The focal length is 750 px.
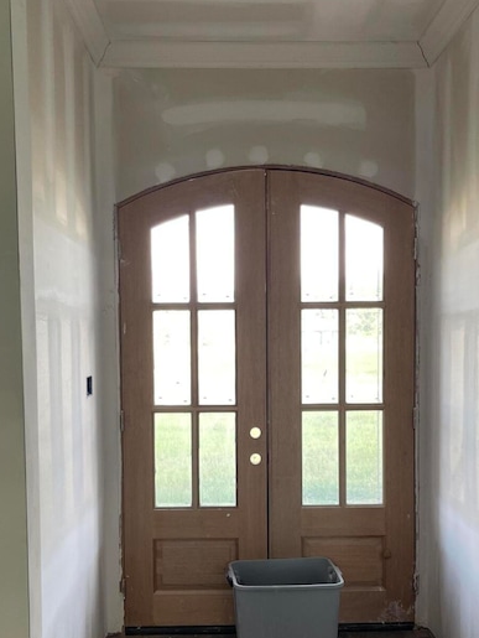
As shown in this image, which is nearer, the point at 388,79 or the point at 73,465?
the point at 73,465

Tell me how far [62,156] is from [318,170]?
48.8 inches

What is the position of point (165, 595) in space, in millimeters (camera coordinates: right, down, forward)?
(-354, 1314, 3472)

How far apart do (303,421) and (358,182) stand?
3.76 ft

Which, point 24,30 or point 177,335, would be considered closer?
point 24,30

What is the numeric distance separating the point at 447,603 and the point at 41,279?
2200 millimetres

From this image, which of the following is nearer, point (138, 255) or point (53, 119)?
point (53, 119)

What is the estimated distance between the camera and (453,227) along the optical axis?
3207 mm

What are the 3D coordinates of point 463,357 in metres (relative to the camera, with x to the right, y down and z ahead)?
(0.91, 0.16, 3.01)

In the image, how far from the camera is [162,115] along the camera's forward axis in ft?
11.6

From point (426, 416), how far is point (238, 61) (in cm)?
185

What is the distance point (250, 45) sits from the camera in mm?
3468

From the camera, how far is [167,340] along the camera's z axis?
3.54 m

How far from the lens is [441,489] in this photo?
3303mm

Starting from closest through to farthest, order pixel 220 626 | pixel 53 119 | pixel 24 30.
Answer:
pixel 24 30, pixel 53 119, pixel 220 626

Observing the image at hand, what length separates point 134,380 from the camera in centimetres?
350

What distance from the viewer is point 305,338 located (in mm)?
3538

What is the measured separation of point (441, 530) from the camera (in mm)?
3294

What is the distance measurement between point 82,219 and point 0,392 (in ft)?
5.74

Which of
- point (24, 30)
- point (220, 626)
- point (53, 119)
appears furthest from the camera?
point (220, 626)

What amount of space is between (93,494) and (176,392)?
623 mm

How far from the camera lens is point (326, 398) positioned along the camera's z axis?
139 inches

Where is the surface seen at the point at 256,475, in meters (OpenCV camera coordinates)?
(0.08, 0.74, 3.49)
